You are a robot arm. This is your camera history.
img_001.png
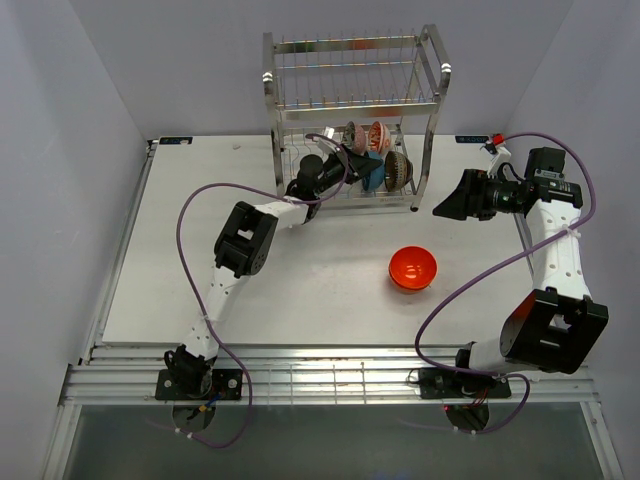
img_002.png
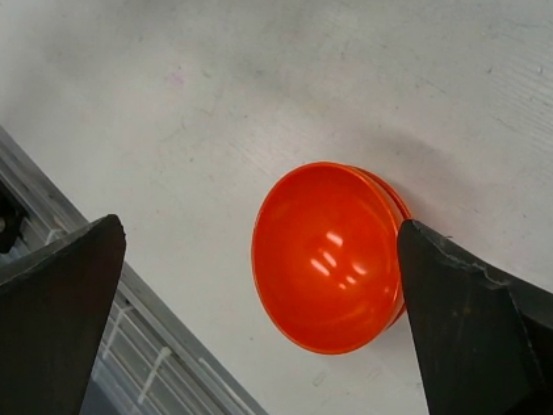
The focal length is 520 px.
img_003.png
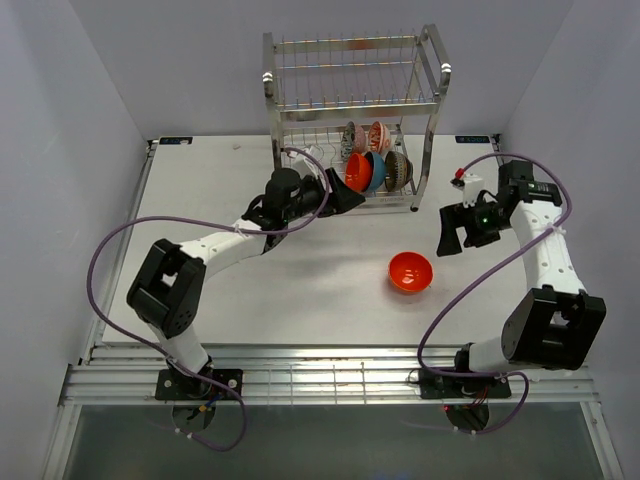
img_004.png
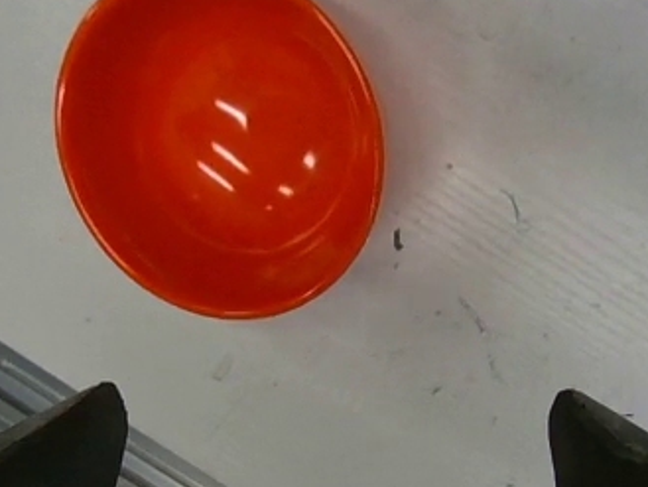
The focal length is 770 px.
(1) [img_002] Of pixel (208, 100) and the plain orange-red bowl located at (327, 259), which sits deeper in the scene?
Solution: Pixel (208, 100) is more distant.
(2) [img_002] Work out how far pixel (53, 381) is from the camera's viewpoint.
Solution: Its depth is about 10.8cm.
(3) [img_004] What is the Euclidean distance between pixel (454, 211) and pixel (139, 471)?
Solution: Estimated: 21.0cm.
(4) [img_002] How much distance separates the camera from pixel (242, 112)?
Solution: That's 43.9cm.
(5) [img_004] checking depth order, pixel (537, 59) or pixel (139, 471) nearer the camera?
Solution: I'd say pixel (537, 59).
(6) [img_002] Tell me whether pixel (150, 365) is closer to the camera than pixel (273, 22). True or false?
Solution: False.
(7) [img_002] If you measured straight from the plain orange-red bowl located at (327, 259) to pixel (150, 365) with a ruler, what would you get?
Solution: That's roughly 27.2cm.
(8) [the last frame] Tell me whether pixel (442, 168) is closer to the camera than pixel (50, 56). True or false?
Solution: True.
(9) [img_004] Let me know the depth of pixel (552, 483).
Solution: I'd estimate 30.0cm.
